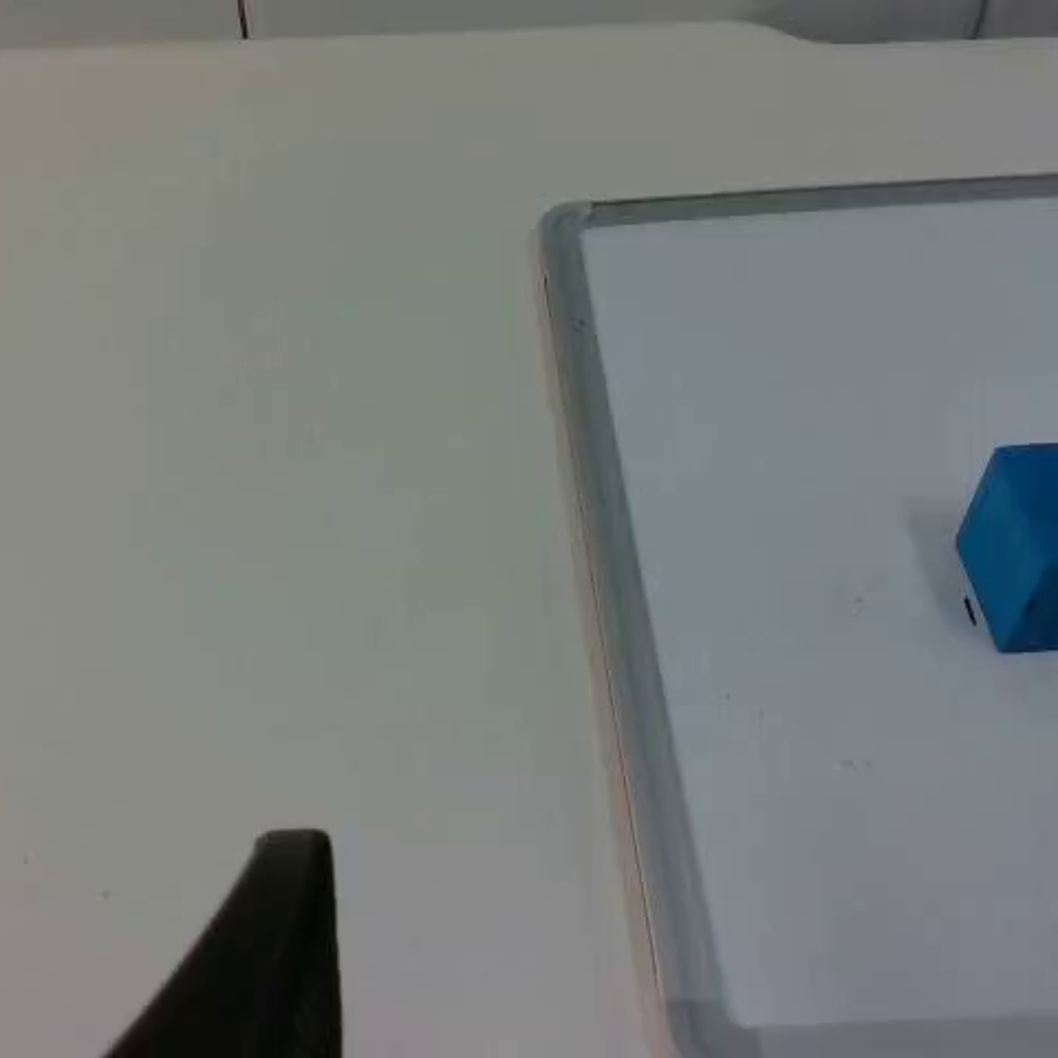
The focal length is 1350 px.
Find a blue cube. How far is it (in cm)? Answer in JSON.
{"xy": [1012, 527], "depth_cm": 42.9}
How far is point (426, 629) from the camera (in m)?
0.467
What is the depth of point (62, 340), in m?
0.573
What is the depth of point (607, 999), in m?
0.381
